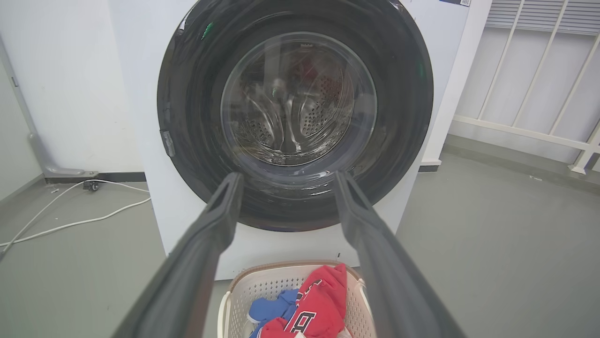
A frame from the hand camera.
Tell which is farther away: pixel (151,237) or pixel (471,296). pixel (151,237)
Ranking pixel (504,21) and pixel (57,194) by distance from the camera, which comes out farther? pixel (504,21)
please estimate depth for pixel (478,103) 1.641 m
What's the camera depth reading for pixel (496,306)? 0.621 m
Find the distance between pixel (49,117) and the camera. 0.879 m
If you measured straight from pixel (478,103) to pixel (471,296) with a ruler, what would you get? 1.533 m
